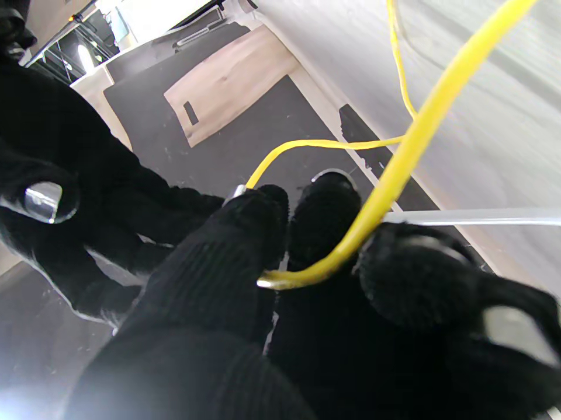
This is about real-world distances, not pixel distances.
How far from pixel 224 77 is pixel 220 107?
0.10 m

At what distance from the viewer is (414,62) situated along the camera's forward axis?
1.003 ft

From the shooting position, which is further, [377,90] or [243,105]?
[243,105]

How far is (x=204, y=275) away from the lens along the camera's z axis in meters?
0.08

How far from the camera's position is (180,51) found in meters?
0.98

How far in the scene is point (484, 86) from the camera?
244 mm

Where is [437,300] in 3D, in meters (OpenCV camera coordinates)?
(0.039, 0.023, 0.079)

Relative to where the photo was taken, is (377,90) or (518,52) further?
(377,90)

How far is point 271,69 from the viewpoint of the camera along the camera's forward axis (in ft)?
2.63

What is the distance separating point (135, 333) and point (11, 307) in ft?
3.42

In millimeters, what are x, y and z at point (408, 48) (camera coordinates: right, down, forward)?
(120, -152, 299)

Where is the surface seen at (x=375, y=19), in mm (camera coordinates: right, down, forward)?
(95, -190, 318)

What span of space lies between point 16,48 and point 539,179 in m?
0.38

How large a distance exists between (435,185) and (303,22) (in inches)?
13.15

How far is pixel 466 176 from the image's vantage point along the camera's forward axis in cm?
36.8

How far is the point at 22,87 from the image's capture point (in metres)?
0.17

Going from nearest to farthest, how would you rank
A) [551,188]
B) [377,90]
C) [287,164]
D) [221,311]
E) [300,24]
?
1. [221,311]
2. [551,188]
3. [377,90]
4. [300,24]
5. [287,164]

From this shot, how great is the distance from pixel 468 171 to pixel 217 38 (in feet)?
2.81

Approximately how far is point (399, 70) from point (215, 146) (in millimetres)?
520

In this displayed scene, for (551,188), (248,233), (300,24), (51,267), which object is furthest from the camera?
(300,24)

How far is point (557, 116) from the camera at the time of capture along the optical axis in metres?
0.20

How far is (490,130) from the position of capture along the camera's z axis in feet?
0.90

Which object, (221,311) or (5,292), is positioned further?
(5,292)
